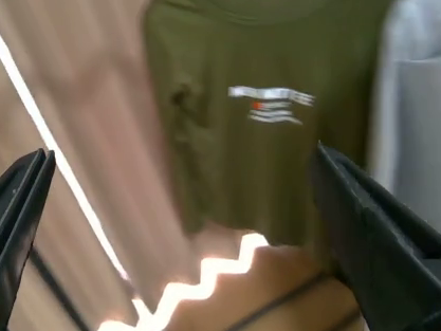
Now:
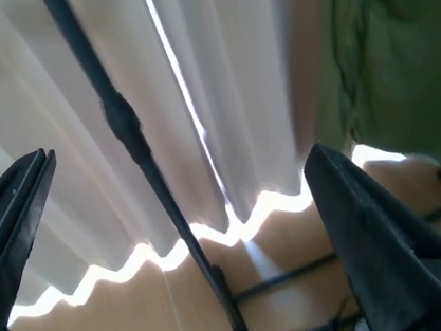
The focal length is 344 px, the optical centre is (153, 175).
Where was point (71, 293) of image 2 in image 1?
out of view
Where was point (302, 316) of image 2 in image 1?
out of view
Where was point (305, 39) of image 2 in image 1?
[163, 148]
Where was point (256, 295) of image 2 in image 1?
out of view
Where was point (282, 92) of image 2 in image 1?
[155, 188]
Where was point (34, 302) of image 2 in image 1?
out of view
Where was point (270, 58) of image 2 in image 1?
[139, 162]
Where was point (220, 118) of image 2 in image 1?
[107, 210]
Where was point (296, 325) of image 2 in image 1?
out of view
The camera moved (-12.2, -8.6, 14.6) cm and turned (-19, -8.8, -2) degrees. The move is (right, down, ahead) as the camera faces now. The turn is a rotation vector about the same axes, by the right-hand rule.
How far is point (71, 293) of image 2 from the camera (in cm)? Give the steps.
Match in image 1: out of view, so can't triangulate
Estimated depth ≈ 114.8 cm
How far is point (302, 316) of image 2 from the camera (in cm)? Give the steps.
Match in image 1: out of view, so can't triangulate
Estimated depth ≈ 91.5 cm
